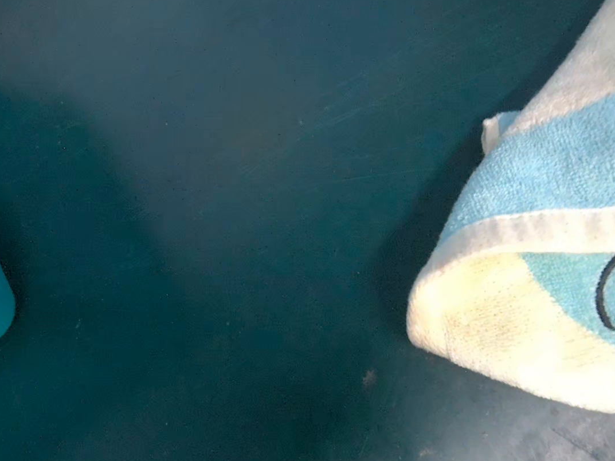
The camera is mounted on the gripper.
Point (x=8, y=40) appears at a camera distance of 10 in.
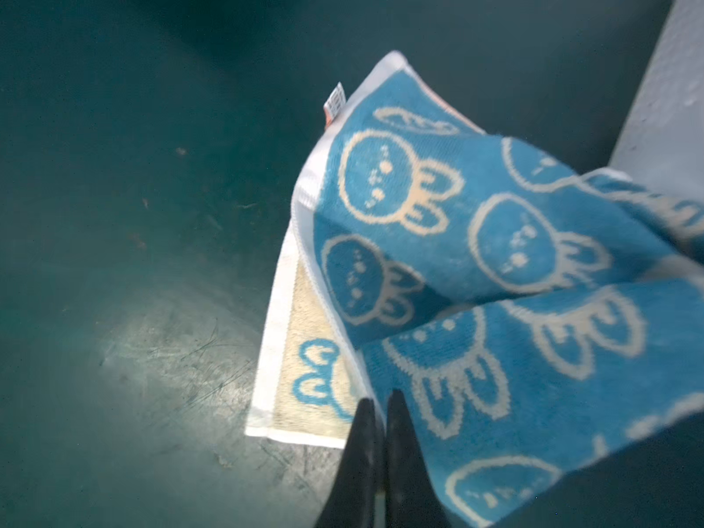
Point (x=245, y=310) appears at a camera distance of 8 in.
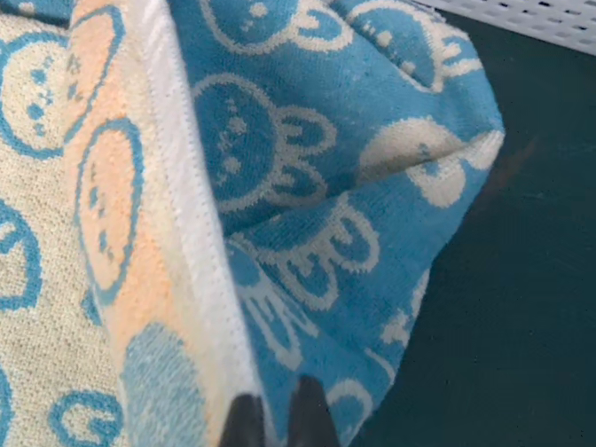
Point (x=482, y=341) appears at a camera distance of 10 in.
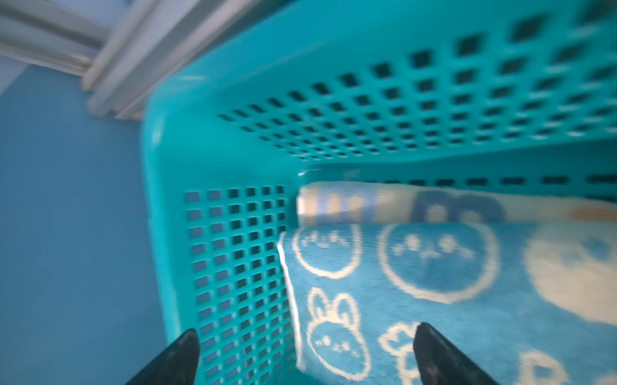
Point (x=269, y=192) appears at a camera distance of 7 in.
